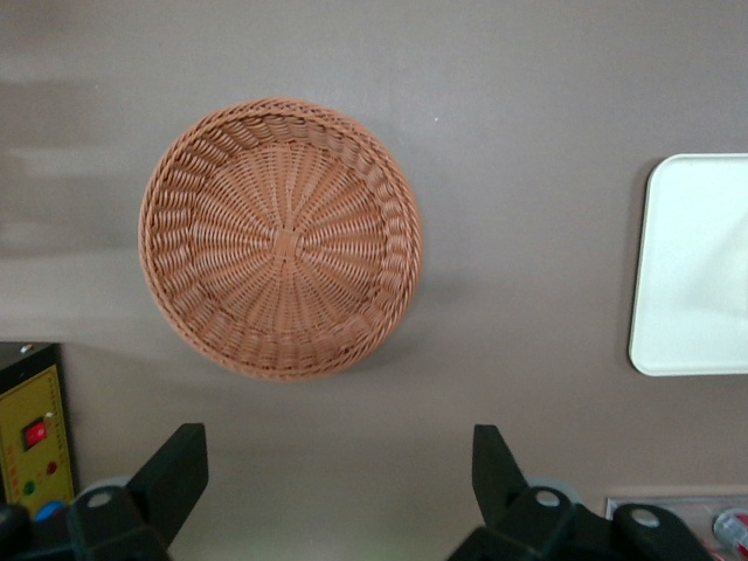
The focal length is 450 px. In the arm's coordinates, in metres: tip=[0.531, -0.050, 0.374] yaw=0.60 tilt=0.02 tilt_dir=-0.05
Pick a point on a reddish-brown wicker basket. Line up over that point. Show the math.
Reddish-brown wicker basket: pixel (282, 222)
Going straight down, the gripper lands at: (359, 276)
Offset right in the picture ≈ -0.086 m
Offset up in the picture ≈ 0.061 m
Picture right, in the arm's axes = (cos(yaw), sin(yaw)) = (cos(0.60), sin(0.60)) = (0.825, 0.565)
Picture up, in the arm's axes = (-sin(yaw), cos(yaw)) = (-0.565, 0.825)
Move = offset right × picture right + offset up × picture up = -0.086 × (0.825, 0.565) + 0.061 × (-0.565, 0.825) = (-0.105, 0.002) m
New position = tip + move = (0.531, -0.050) + (-0.105, 0.002) = (0.426, -0.048) m
Distance to move = √((-0.105)² + 0.002²) = 0.105 m
Lined up already (within 0.02 m)? 0.105 ≥ 0.02, so no
